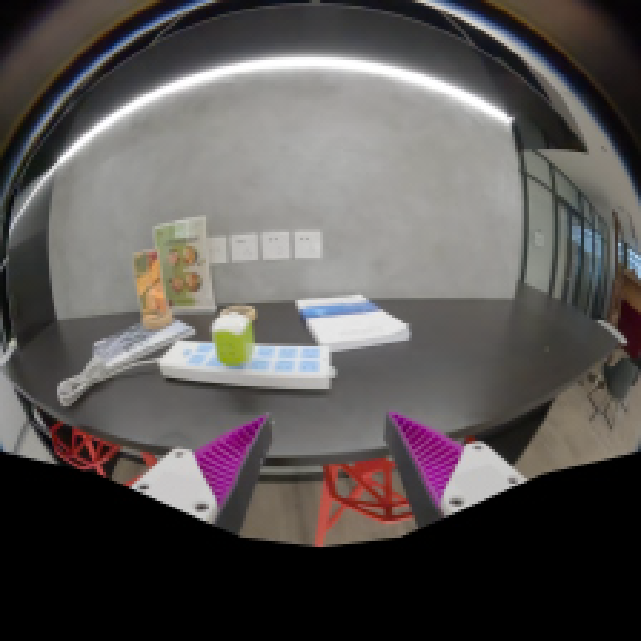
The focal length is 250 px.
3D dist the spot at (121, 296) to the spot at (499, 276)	1.575 meters
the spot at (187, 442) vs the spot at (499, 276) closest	The spot at (187, 442)
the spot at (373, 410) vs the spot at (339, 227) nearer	The spot at (373, 410)
